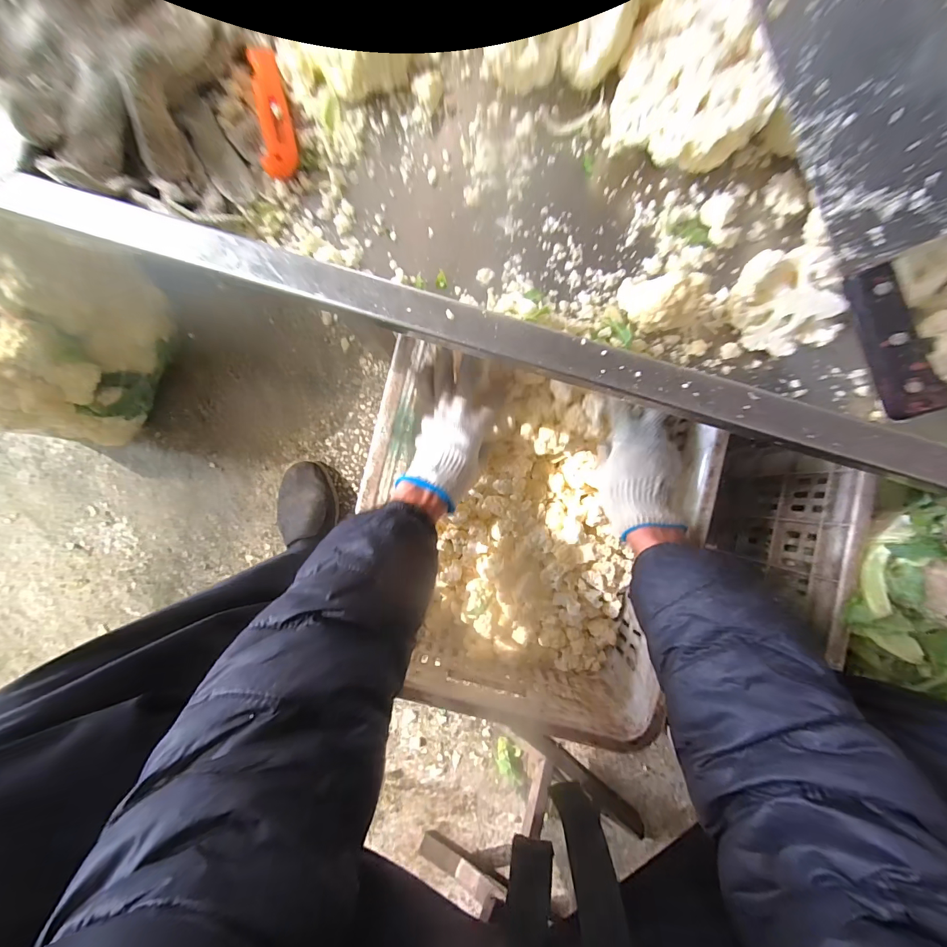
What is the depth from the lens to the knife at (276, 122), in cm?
30.7
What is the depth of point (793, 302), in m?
0.258
